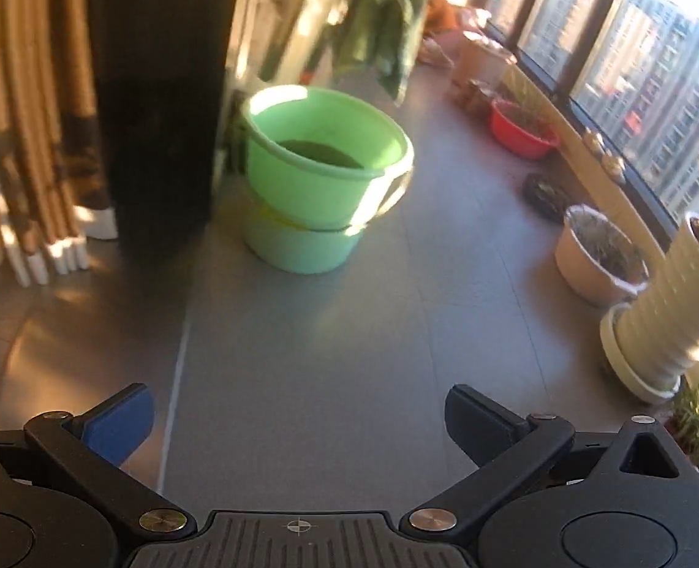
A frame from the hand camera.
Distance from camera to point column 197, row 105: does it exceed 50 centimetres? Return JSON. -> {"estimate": true}
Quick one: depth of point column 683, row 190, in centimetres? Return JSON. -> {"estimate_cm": 139.4}
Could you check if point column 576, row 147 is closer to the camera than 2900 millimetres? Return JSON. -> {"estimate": true}
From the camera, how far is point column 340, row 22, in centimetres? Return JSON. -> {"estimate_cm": 102.1}
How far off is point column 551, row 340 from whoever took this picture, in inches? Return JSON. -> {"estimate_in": 43.7}
